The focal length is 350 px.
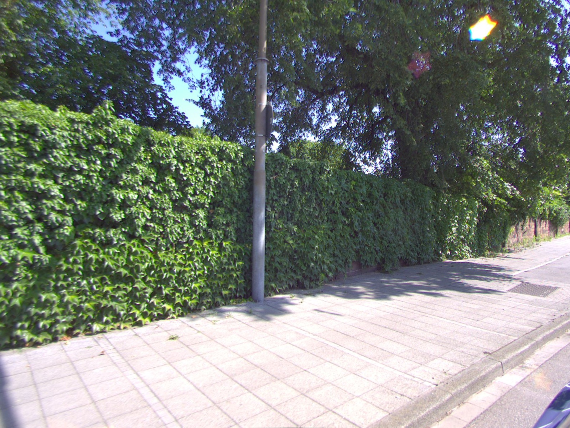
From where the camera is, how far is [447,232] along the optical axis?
10.8m

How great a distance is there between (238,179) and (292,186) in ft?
3.77

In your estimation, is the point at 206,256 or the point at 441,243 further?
the point at 441,243

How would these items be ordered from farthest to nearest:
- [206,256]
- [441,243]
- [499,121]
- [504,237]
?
1. [504,237]
2. [441,243]
3. [499,121]
4. [206,256]

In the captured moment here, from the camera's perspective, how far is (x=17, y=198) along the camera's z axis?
3610 mm

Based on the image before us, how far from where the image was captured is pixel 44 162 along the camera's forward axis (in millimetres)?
3785

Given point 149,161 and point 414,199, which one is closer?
point 149,161

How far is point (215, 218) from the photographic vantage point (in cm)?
547

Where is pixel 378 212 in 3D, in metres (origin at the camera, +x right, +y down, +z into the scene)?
(2.20, -0.05, 8.23)

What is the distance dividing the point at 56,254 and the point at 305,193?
4067 millimetres

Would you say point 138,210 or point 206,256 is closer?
point 138,210

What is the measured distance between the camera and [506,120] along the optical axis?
9.03 meters

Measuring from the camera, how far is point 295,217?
6666mm

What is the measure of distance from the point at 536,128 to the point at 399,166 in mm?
3313

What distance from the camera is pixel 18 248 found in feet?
12.1

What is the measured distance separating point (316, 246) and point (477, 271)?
4239 millimetres

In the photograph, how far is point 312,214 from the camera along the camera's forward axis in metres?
6.76

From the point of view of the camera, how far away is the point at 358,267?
8183mm

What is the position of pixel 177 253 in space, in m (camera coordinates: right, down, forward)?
(-1.48, 0.52, 4.92)

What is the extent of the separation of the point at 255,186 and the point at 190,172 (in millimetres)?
1141

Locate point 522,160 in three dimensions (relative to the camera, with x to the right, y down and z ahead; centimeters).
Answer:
(587, -127, 863)

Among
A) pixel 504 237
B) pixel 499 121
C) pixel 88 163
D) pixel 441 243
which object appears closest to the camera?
pixel 88 163

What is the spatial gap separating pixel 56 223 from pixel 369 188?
612 centimetres
